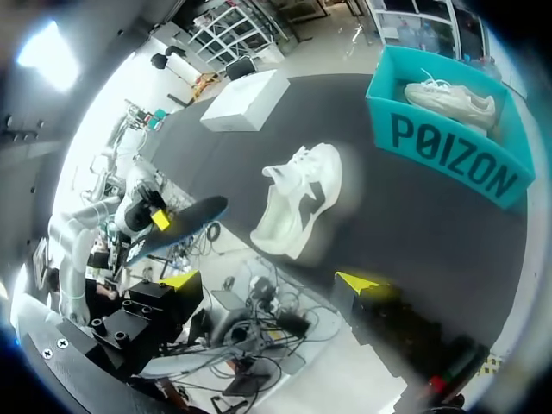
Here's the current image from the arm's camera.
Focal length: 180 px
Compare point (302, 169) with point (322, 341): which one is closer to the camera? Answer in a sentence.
Point (302, 169) is nearer the lens.
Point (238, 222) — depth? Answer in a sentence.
The camera is 21.5 inches from point (238, 222).
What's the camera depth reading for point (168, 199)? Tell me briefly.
100.4 inches, roughly.
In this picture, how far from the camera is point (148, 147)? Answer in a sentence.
The camera is 79.5 inches from point (148, 147).
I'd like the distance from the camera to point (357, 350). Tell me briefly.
28.3 inches or so.
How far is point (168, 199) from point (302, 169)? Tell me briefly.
Roughly 108.1 inches.
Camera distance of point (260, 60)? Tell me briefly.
Maybe 113.4 inches.
